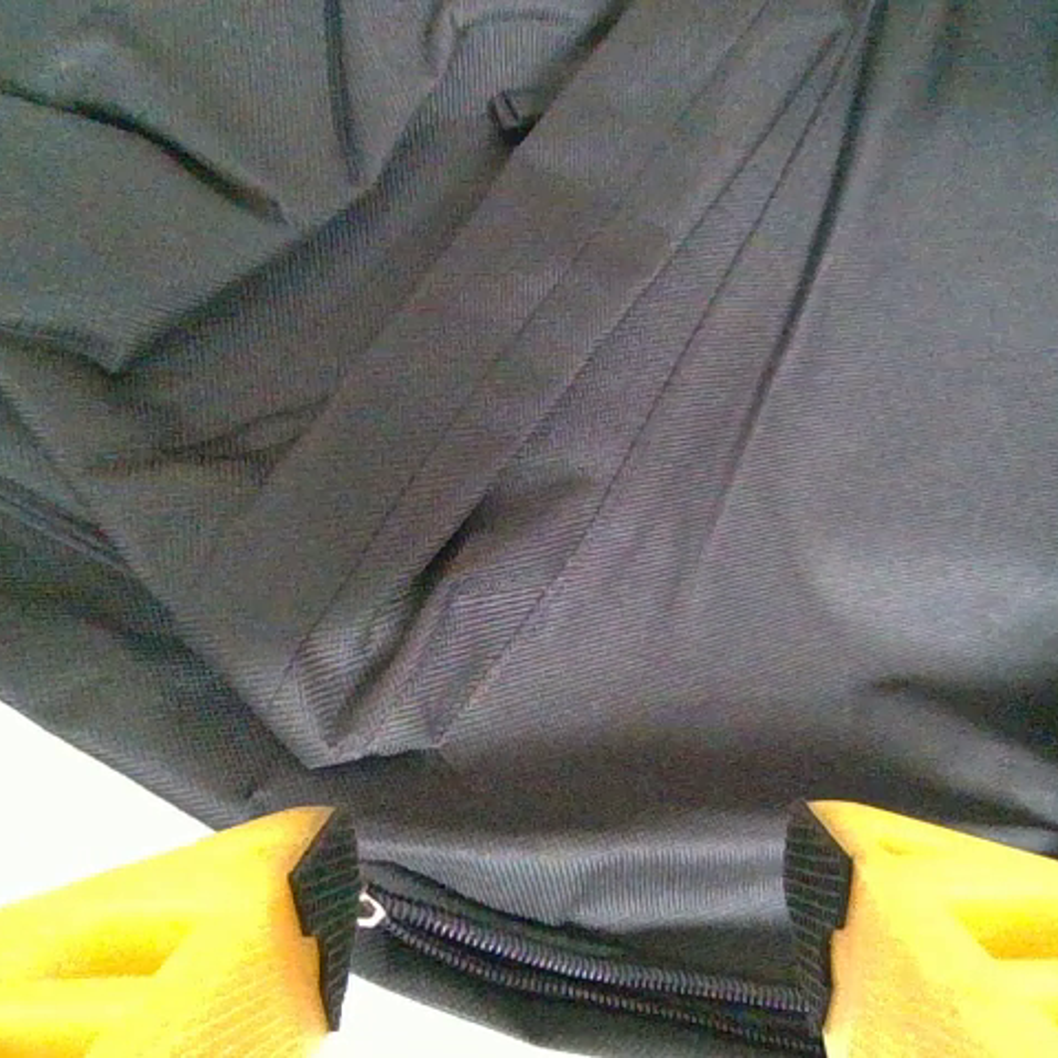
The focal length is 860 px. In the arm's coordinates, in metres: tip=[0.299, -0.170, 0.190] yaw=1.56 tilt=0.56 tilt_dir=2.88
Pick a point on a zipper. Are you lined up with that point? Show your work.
Zipper: pixel (492, 948)
Where the gripper would land: (508, 732)
Gap right in the image ≈ -0.005 m
Gap up in the image ≈ -0.038 m
Image right, in the arm's axes = (cos(yaw), sin(yaw)) = (cos(1.56), sin(1.56)) = (0.011, 1.000)
Image up, in the arm's axes = (-sin(yaw), cos(yaw)) = (-1.000, 0.011)
Move = gap right · image right + gap up · image up = -0.005 · (0.011, 1.000) + (-0.038) · (-1.000, 0.011) = (0.038, -0.005) m
Target = tip + move = (0.299, -0.170) + (0.038, -0.005) = (0.337, -0.175) m
Length of the move = √(0.038² + (-0.005)²) = 0.038 m
Lined up (within 0.02 m)? 0.038 ≥ 0.02, so no
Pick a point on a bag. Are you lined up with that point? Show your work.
Bag: pixel (560, 439)
Where the gripper would land: (508, 732)
Gap right in the image ≈ 0.012 m
Gap up in the image ≈ 0.062 m
Image right, in the arm's axes = (cos(yaw), sin(yaw)) = (cos(1.56), sin(1.56)) = (0.011, 1.000)
Image up, in the arm's axes = (-sin(yaw), cos(yaw)) = (-1.000, 0.011)
Move = gap right · image right + gap up · image up = 0.012 · (0.011, 1.000) + 0.062 · (-1.000, 0.011) = (-0.062, 0.013) m
Target = tip + move = (0.299, -0.170) + (-0.062, 0.013) = (0.237, -0.157) m
Length of the move = √((-0.062)² + 0.013²) = 0.063 m
Lined up (within 0.02 m)? 0.063 ≥ 0.02, so no
